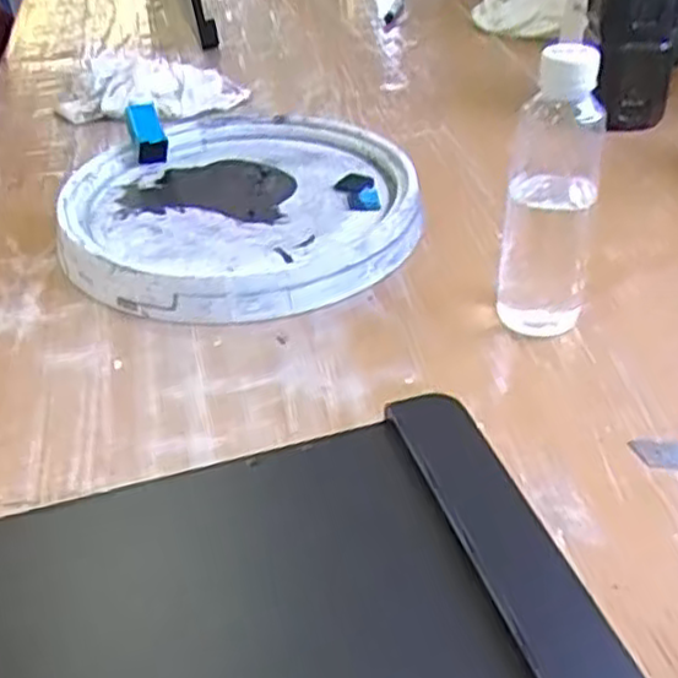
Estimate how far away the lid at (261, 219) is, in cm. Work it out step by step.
Edge pixels: (55, 219), (422, 219)
Actual size ≈ 30.8 cm
Size in pixels = 422 - 55 = 367 px
Focal length ≈ 850 px
Depth = focal length * actual size / size in pixels = 850 * 30.8 / 367 = 71.3 cm
